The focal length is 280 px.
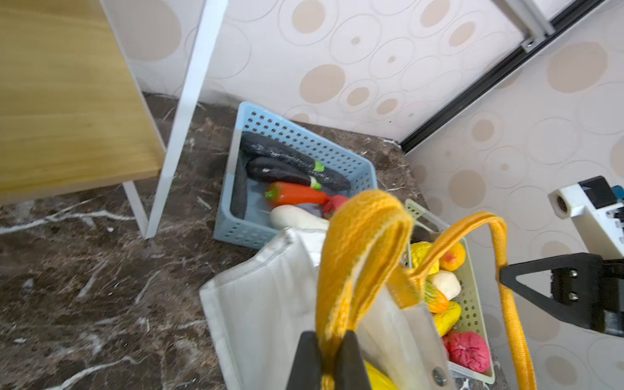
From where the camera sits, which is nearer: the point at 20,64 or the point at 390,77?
the point at 20,64

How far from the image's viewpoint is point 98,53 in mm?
272

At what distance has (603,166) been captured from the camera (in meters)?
0.570

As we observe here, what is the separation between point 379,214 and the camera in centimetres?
8.9

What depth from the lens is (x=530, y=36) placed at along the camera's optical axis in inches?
25.25

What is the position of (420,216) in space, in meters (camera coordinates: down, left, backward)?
(0.046, -0.253, -0.644)

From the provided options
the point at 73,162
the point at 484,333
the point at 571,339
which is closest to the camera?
the point at 73,162

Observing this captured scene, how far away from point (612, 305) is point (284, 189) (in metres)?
0.416

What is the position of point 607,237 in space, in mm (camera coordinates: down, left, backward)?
(40, -299, -268)

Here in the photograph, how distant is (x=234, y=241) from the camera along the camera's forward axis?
429 mm

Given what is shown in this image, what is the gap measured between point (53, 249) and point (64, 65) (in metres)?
0.191

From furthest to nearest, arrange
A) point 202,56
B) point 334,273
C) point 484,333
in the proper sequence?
1. point 484,333
2. point 202,56
3. point 334,273

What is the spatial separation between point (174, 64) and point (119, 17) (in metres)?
0.094

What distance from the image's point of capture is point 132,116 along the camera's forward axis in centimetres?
26.3

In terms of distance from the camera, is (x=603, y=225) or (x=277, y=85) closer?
(x=603, y=225)

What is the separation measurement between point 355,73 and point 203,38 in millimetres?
498

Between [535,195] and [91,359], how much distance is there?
0.877 meters

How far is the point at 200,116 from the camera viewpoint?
0.511 m

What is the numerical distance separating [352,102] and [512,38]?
0.412m

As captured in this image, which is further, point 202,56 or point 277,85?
point 277,85

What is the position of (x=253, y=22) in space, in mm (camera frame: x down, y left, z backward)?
(-257, 93, -445)

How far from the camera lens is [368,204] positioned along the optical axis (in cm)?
9.2

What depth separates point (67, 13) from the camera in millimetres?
273
